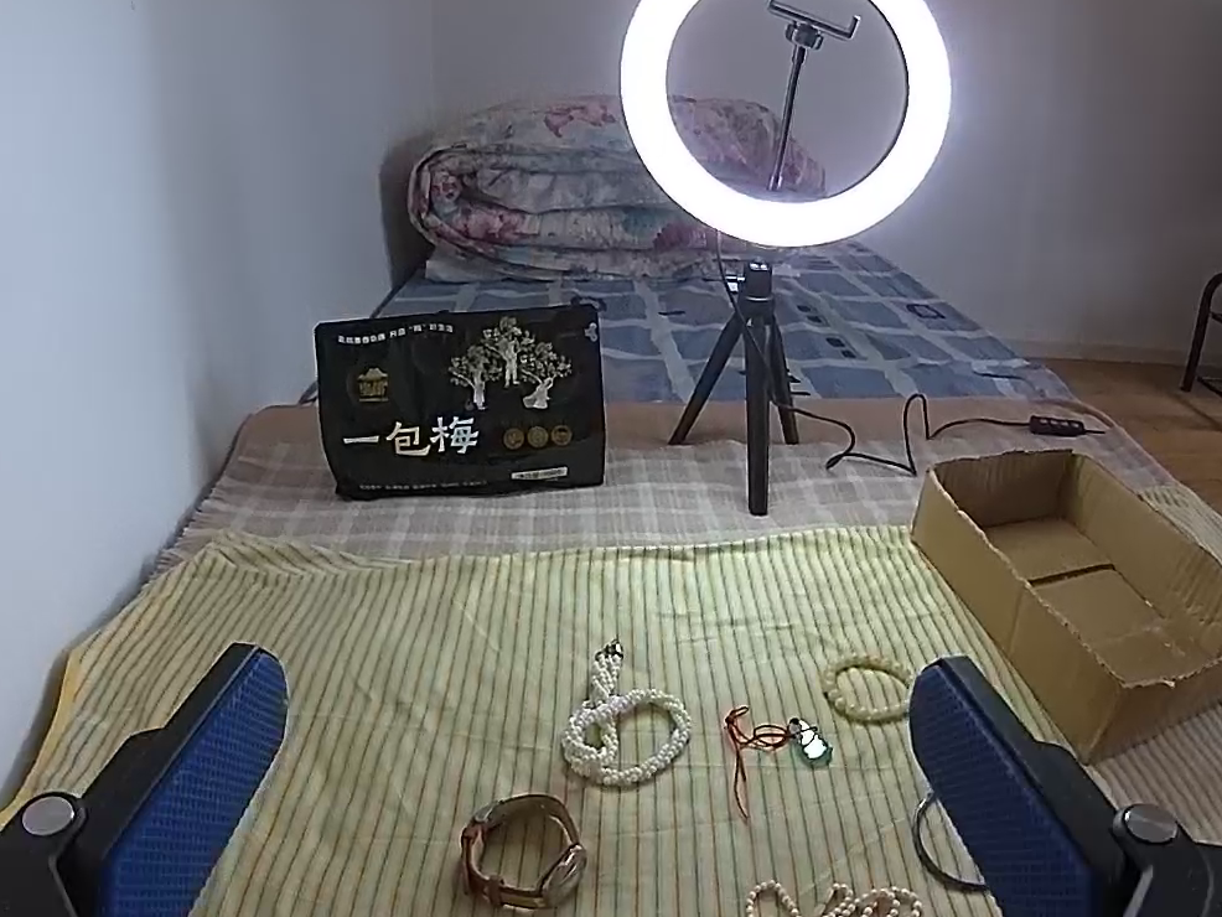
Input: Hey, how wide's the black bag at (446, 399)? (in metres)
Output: Something like 0.149 metres.
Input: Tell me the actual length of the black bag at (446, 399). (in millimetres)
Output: Best guess, 235 millimetres.
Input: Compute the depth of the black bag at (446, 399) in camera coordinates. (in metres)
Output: The black bag at (446, 399) sits about 0.620 metres away.
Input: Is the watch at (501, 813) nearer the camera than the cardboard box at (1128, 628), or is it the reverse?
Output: The watch, it seems.
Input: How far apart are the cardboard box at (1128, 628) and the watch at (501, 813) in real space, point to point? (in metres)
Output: The distance is about 0.444 metres.
